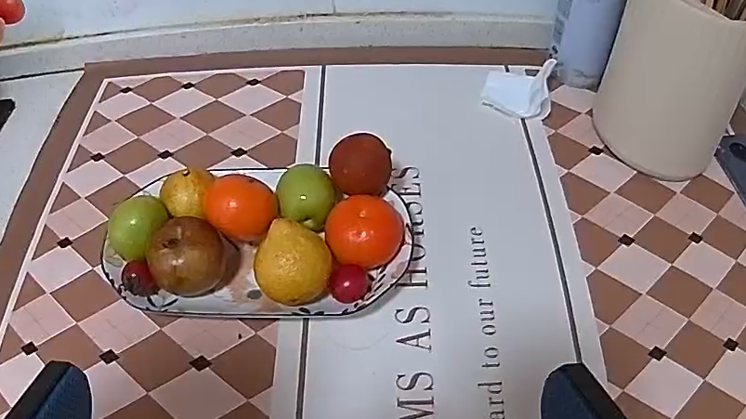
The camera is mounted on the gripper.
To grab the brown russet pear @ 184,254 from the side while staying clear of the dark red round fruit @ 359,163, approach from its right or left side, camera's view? left
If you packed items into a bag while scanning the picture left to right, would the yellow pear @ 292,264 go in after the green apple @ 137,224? yes
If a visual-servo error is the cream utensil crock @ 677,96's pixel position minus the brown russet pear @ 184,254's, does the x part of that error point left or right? right
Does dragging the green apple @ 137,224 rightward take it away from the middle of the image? no
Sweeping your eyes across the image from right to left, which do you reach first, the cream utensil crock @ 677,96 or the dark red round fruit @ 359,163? the cream utensil crock
